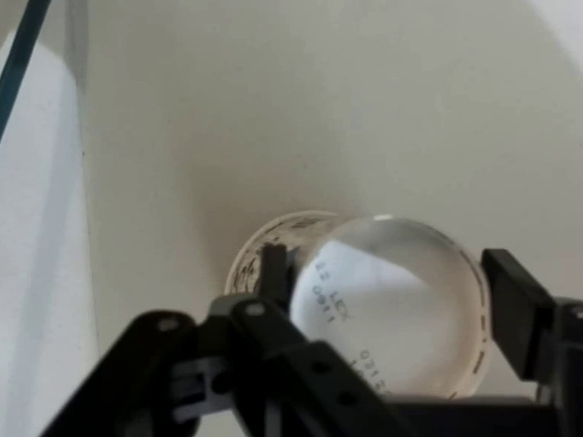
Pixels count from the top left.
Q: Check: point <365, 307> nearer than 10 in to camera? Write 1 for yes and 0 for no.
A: 1
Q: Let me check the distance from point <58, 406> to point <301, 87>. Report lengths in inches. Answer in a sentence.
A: Point <301, 87> lies at a distance from point <58, 406> of about 8 in.
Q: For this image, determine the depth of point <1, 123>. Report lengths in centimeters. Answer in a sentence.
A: Along the camera's viewing axis, point <1, 123> is 25 cm out.
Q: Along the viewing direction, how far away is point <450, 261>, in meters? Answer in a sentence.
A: Point <450, 261> sits 0.16 m from the camera.
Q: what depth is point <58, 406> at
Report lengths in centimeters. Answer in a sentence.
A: The range from the camera to point <58, 406> is 25 cm.
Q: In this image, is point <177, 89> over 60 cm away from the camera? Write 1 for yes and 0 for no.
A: 0
